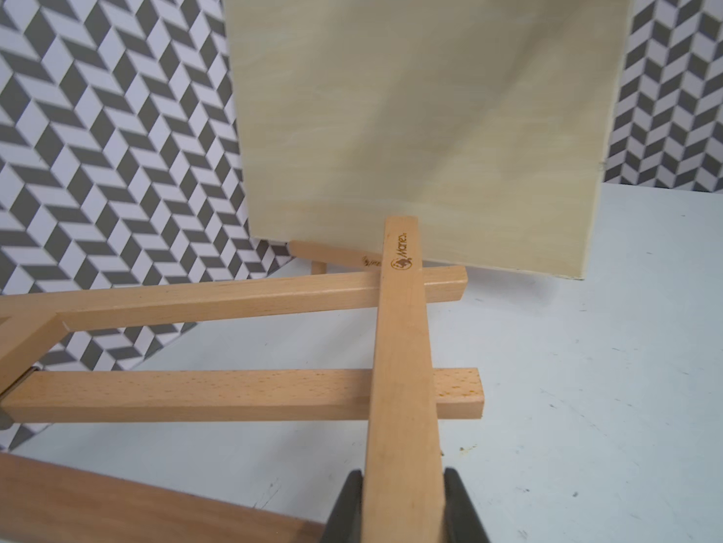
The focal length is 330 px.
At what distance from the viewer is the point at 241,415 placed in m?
0.127

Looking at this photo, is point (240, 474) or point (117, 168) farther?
point (117, 168)

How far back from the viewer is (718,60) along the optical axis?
413mm

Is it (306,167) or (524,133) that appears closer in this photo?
(524,133)

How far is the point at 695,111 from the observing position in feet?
1.468

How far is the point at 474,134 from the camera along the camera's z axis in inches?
11.45

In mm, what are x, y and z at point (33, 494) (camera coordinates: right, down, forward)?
(-98, 63, 101)

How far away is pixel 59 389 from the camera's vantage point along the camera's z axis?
13.5 cm

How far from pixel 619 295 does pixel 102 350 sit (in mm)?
587

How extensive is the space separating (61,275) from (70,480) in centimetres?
37.8

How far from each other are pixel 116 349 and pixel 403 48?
0.466m

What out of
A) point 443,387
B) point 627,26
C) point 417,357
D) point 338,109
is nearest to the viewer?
point 417,357

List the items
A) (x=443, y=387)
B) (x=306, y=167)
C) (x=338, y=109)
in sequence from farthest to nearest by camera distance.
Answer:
(x=306, y=167)
(x=338, y=109)
(x=443, y=387)

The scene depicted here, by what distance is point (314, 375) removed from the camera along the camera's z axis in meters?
0.132

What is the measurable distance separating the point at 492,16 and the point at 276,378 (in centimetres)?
29.5

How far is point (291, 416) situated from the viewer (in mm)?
127

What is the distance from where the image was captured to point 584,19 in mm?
229

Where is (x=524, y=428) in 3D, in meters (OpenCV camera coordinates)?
(0.122, 0.110, 0.237)

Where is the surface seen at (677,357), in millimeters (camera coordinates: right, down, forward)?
(253, 64, 248)

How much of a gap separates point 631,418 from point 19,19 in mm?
601

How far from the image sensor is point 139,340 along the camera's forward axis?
17.49 inches

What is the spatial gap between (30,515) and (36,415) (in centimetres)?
5.2
